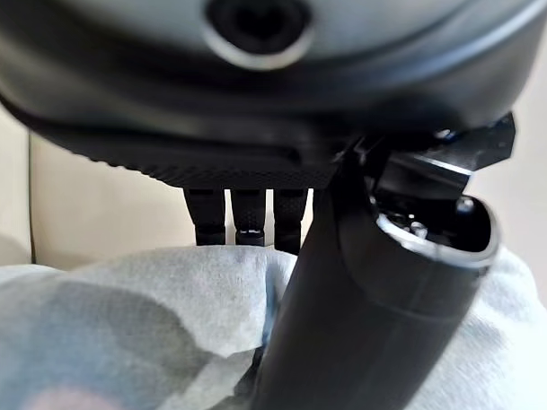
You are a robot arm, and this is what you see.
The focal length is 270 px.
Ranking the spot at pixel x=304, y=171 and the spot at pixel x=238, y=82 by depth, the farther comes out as the spot at pixel x=304, y=171.
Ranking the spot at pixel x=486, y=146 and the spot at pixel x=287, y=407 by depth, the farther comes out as the spot at pixel x=287, y=407.
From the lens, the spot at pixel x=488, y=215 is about 0.06 m away.
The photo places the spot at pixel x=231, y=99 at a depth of 0.05 m.
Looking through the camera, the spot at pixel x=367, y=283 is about 0.06 m away.
